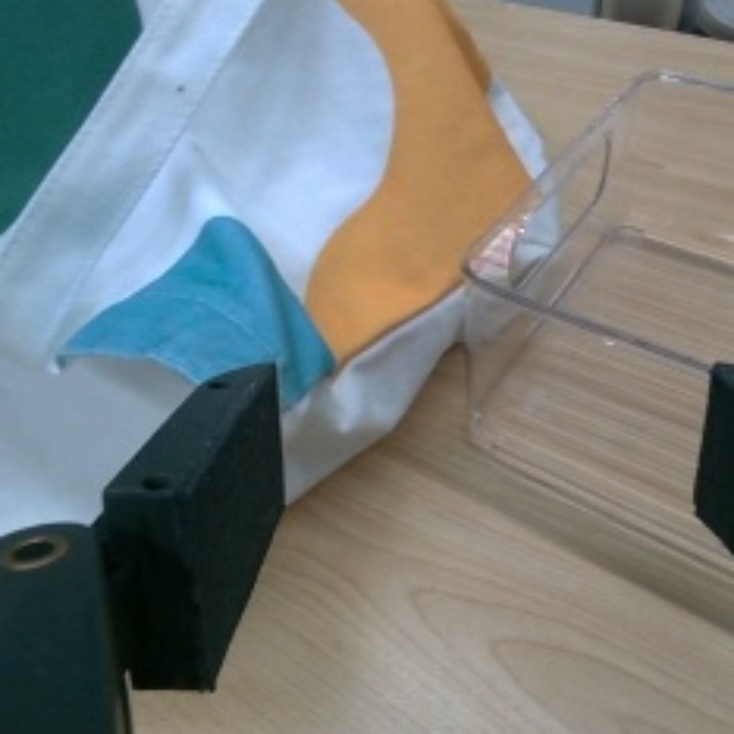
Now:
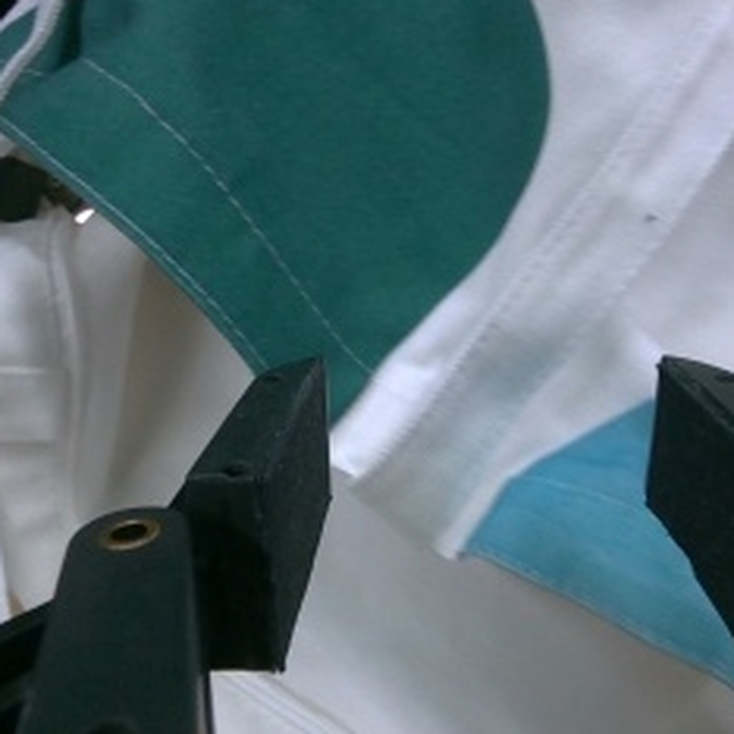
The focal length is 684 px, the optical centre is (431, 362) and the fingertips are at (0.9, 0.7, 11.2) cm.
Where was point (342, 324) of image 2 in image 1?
out of view
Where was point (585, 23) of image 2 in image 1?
out of view
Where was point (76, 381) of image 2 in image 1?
out of view
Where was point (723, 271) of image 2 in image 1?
[288, 138]
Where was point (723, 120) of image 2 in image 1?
[239, 10]
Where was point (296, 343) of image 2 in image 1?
out of view
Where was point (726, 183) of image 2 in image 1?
[286, 69]
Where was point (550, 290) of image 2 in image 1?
[103, 151]
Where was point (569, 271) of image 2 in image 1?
[118, 135]
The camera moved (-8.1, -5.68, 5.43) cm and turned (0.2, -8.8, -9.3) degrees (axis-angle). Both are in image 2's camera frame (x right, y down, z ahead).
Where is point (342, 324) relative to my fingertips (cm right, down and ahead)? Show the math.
Same point in image 1: out of view, so can't triangulate
Depth ≈ 16.3 cm
Right of the camera = (x - centre x) · depth / focal length = (342 - 431) · 16.3 / 684 = -2.1 cm
Down from the camera = (y - centre y) · depth / focal length = (324 - 362) · 16.3 / 684 = -0.9 cm
Offset = (right, down, depth) - fingertips = (-2.1, -0.9, 16.3) - (0.9, 0.7, 11.2) = (-3.0, -1.6, 5.1) cm
Would closing now pinch that exact spot? no
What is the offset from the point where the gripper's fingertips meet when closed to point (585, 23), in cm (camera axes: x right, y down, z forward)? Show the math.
Same point in image 1: out of view, so can't triangulate
Depth ≈ 17.4 cm
Right of the camera = (x - centre x) · depth / focal length = (585 - 431) · 17.4 / 684 = 3.9 cm
Down from the camera = (y - centre y) · depth / focal length = (23 - 362) · 17.4 / 684 = -8.6 cm
Offset = (right, down, depth) - fingertips = (3.9, -8.6, 17.4) - (0.9, 0.7, 11.2) = (3.0, -9.3, 6.2) cm
Would closing now pinch that exact spot? no
